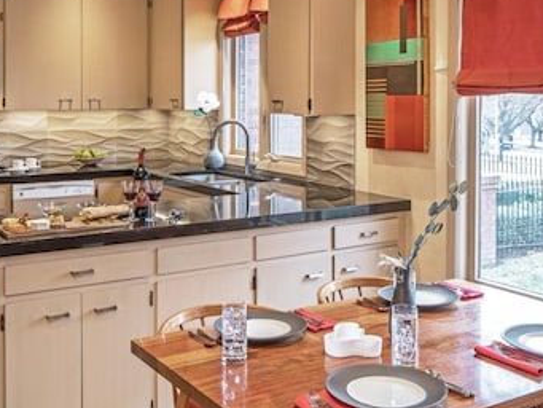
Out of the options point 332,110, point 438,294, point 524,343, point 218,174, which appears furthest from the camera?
point 218,174

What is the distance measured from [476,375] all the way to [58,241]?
5.40 feet

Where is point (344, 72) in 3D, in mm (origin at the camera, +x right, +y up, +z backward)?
(403, 725, -4239)

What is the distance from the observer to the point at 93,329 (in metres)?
3.08

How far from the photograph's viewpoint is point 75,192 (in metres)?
5.48

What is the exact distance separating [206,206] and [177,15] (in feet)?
7.60

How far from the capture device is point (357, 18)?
4233 mm

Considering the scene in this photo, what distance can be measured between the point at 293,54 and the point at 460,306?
2.08 meters

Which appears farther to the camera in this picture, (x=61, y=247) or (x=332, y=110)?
(x=332, y=110)

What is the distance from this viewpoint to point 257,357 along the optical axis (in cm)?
213

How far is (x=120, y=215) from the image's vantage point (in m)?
3.29

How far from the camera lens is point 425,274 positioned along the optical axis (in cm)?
391

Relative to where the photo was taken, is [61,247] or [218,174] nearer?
[61,247]

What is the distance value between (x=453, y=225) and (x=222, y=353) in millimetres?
1923

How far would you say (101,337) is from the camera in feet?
10.2

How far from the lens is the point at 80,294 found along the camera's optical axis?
3.03 metres

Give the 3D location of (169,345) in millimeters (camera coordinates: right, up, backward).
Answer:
(-297, -410, -2233)

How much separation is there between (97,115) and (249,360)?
14.4ft

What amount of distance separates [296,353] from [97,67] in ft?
13.5

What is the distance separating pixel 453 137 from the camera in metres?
3.74

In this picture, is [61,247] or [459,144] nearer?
[61,247]

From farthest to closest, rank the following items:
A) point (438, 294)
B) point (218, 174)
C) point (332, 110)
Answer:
point (218, 174) > point (332, 110) > point (438, 294)

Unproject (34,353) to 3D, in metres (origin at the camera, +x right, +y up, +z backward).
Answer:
(-0.92, -0.57, -2.94)
